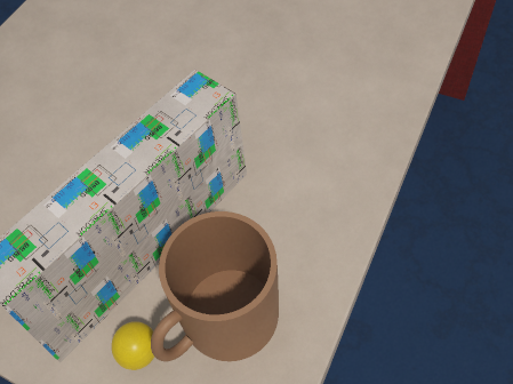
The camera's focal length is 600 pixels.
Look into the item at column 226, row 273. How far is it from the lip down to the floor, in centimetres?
10 centimetres
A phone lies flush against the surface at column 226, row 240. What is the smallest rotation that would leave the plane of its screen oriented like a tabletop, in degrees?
89 deg
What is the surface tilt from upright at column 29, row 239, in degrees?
90 deg
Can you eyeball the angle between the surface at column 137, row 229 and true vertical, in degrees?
0 deg
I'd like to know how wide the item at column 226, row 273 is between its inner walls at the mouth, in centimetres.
8 centimetres
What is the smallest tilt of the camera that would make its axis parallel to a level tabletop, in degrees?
58 deg
